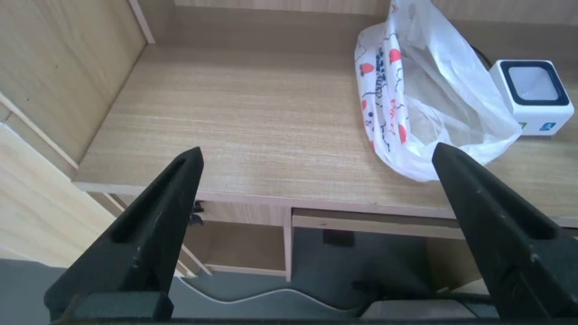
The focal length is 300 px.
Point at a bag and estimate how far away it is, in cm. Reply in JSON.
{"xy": [432, 100], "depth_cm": 51.1}
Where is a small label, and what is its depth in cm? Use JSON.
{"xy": [548, 125], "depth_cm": 46.5}
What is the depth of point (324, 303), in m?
0.99
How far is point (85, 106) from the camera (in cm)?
45.4
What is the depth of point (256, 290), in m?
1.02
